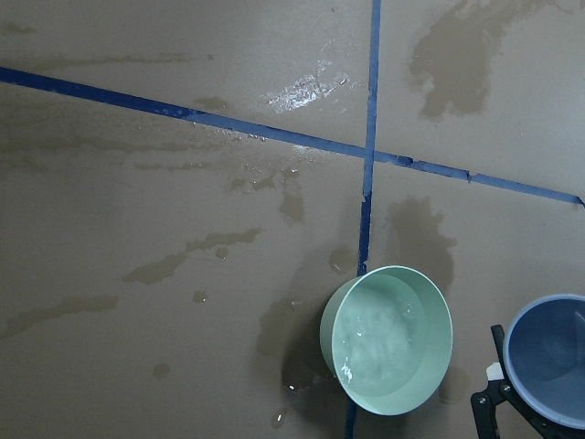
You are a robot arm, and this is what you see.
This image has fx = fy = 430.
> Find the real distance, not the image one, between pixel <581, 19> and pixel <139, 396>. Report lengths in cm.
66.8
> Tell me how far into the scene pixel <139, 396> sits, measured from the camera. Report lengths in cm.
30.8
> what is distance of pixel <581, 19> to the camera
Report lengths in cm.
54.8
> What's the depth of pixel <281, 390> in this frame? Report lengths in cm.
35.0
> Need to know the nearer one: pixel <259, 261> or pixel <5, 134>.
pixel <5, 134>
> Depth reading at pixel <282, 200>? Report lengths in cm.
36.3
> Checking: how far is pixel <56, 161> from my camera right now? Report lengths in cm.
29.8
